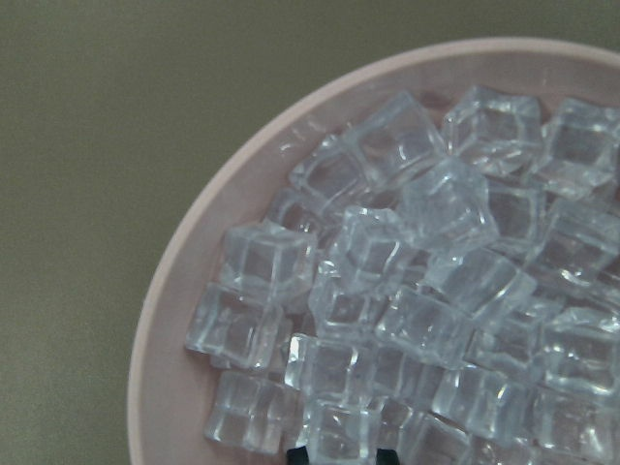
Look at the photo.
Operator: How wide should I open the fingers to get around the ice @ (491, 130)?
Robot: 3.2 centimeters.
